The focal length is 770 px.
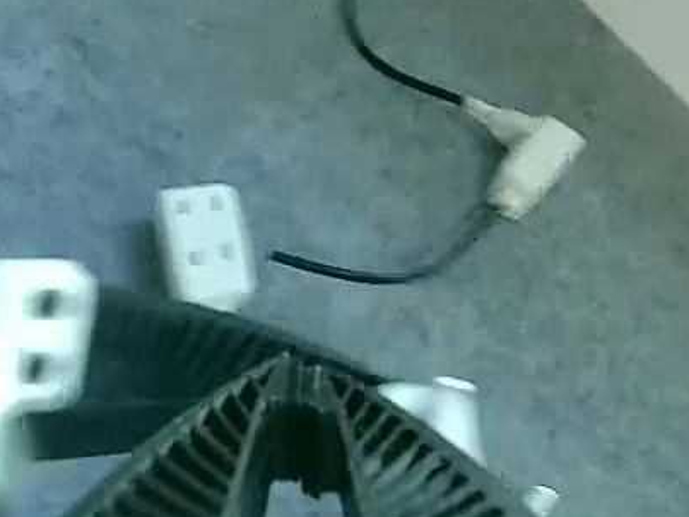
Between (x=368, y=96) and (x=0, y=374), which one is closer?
(x=0, y=374)

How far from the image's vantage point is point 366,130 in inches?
14.71

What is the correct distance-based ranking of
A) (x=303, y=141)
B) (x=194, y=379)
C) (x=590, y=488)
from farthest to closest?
(x=303, y=141) > (x=590, y=488) > (x=194, y=379)

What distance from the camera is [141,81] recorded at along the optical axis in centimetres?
35.0

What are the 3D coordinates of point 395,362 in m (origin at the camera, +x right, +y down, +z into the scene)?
(0.021, 0.043, 0.320)

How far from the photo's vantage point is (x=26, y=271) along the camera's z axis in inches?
4.42

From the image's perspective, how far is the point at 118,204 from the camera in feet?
1.045

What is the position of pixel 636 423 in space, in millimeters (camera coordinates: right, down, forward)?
(128, 72, 337)

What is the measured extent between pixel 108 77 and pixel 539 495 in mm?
256

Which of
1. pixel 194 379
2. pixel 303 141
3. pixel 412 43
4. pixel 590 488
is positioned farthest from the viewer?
pixel 412 43

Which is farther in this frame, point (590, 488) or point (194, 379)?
point (590, 488)

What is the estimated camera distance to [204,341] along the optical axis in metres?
0.137

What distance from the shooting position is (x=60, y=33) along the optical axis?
350 mm

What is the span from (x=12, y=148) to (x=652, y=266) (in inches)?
11.78

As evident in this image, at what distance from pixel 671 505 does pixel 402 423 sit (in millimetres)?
266

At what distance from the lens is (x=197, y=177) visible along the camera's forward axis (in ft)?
1.099

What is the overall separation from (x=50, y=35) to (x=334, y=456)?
0.303m

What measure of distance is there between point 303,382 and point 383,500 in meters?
0.026

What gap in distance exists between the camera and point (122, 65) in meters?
0.351

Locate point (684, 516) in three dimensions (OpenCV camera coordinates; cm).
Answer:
(14.2, 10.7, 32.1)

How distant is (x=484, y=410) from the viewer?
12.63 inches

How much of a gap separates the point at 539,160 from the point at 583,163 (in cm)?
5.6

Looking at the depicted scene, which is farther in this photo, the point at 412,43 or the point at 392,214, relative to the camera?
the point at 412,43
